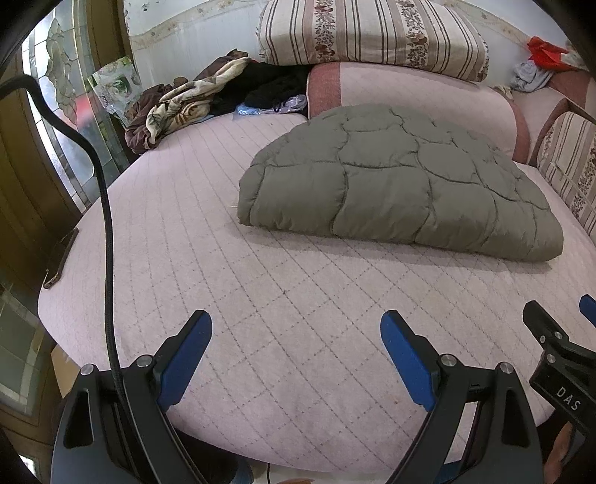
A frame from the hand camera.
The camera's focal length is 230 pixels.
- Give me the range from the camera to the grey-green quilted padded garment at 402,182.
- approx. 0.221 m
- camera to the surface at 263,381 distance pls
- approx. 0.175 m
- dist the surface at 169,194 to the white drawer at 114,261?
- white drawer not visible
- Give me the range from the camera to the pink quilted bed at 260,298.
- approx. 0.231 m
- please estimate depth for the surface at 470,165
- approx. 0.236 m
